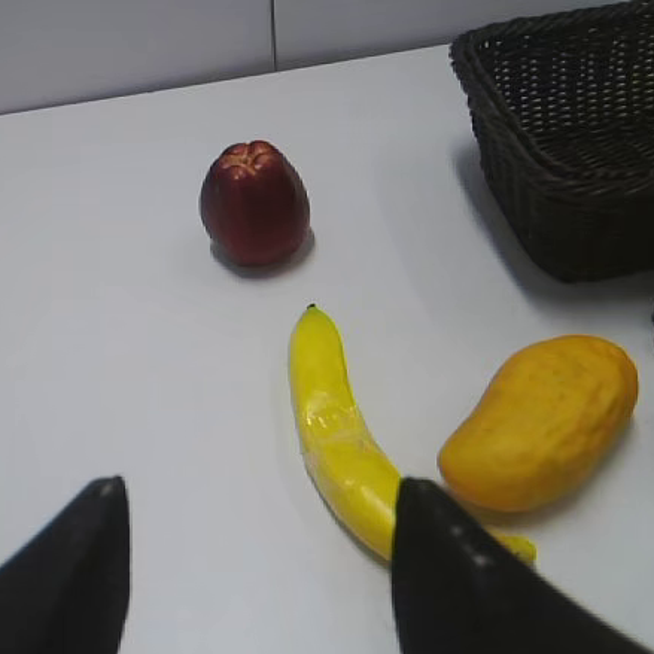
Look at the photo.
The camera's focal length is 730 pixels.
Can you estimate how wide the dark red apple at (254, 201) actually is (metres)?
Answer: Approximately 0.071 m
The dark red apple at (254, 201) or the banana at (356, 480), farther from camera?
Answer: The dark red apple
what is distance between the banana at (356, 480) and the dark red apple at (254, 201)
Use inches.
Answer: Approximately 7.9 in
